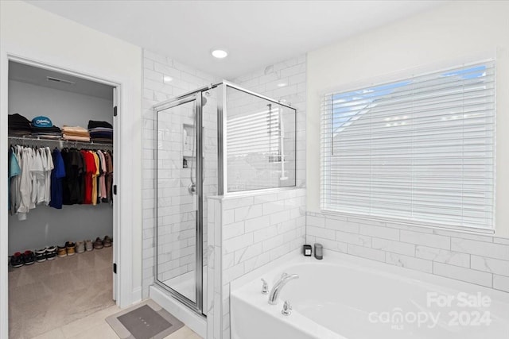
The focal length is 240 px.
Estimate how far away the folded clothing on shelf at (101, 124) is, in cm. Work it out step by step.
Endpoints: (87, 125), (112, 125)
Real size ~ 37.8 cm
Apparent size = 112 - 87 = 25 px
Distance = focal length * real size / apparent size = 240 * 37.8 / 25 = 362.9 cm
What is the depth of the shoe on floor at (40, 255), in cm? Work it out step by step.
Endpoints: (39, 248), (41, 262)
Real size ~ 18.7 cm
Apparent size = sqrt((41 - 39)**2 + (262 - 248)**2) = 14 px
Distance = focal length * real size / apparent size = 240 * 18.7 / 14 = 320.6 cm
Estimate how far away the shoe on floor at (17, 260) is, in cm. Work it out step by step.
Endpoints: (16, 251), (16, 267)
Real size ~ 20.3 cm
Apparent size = 267 - 251 = 16 px
Distance = focal length * real size / apparent size = 240 * 20.3 / 16 = 304.5 cm
